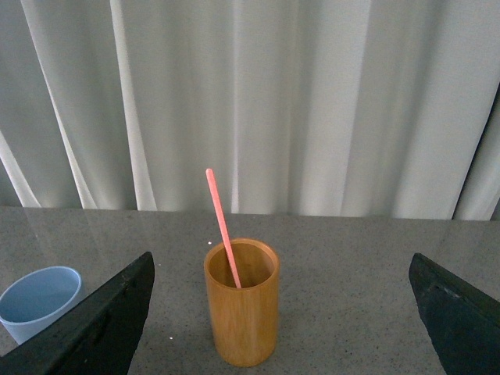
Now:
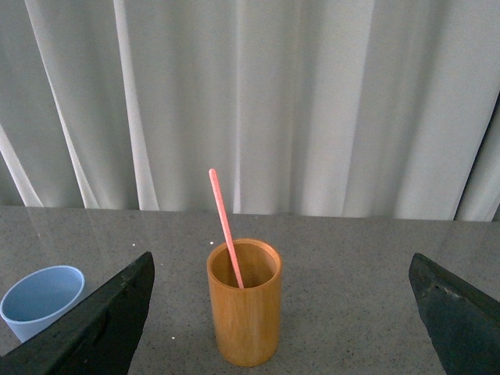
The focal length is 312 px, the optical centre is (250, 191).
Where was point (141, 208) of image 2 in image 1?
[139, 209]
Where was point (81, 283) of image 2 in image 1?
[78, 283]
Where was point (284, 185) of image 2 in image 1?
[282, 185]
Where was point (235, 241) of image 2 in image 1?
[232, 241]
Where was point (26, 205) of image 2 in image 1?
[24, 205]
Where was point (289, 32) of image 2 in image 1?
[286, 31]
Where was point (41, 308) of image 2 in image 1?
[37, 309]
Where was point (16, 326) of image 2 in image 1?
[13, 327]
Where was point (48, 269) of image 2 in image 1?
[45, 269]
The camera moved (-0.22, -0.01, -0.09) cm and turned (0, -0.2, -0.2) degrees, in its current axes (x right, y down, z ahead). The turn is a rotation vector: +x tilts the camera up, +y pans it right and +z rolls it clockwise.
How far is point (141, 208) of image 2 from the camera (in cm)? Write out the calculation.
In image 1: (139, 209)
Lens distortion: small
With the camera's turn undone = (139, 209) rotated by (0, 0.2, 0.2) degrees = (140, 209)
Disparity in x = 140 − 141 = -1 px, too small to triangulate
Estimated depth ≈ 67.2 cm
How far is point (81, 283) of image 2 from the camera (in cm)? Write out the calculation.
In image 1: (78, 283)
Lens distortion: small
With the camera's turn undone = (78, 283) rotated by (0, 0.2, 0.2) degrees = (79, 282)
Disparity in x = 79 − 81 = -2 px, too small to triangulate
Estimated depth ≈ 35.7 cm
